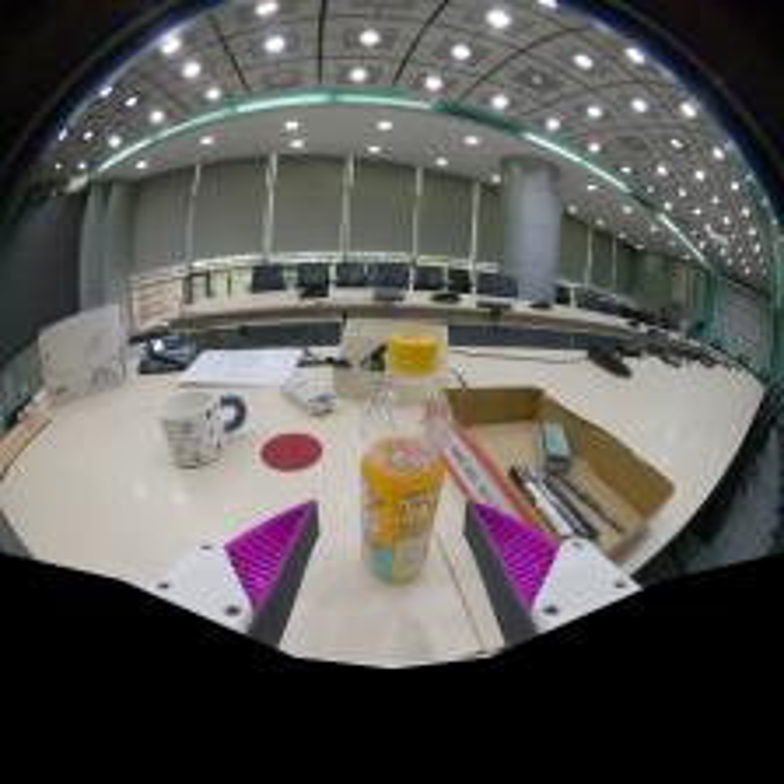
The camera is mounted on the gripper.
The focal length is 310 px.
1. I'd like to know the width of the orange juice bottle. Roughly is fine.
0.05 meters
